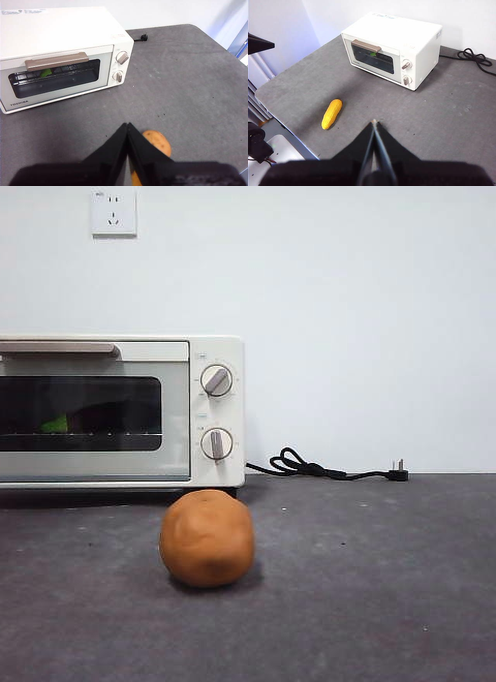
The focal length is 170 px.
- Checking: how far is the yellow elongated vegetable at x=332, y=113 from my camera right now?
- About 66cm from the camera.
- What's the depth of the oven at x=393, y=48 in this frame?
- 61cm or so.
- Between the yellow elongated vegetable at x=332, y=113 and the oven at x=393, y=48, what's the distance?
- About 33cm, straight-line.
- Seen from the camera, which is farther off, the spot at x=266, y=116 or the spot at x=279, y=29?
- The spot at x=266, y=116 is deeper.
- the depth at the spot at x=334, y=18?
- 132cm from the camera.
- So how far is the spot at x=334, y=18 from the spot at x=408, y=51?
- About 94cm apart.
- Where along the depth axis is the spot at x=270, y=75, counting from the camera?
- 150cm.
- What's the z-distance of the spot at x=413, y=23 from the camera?
- 69cm from the camera.
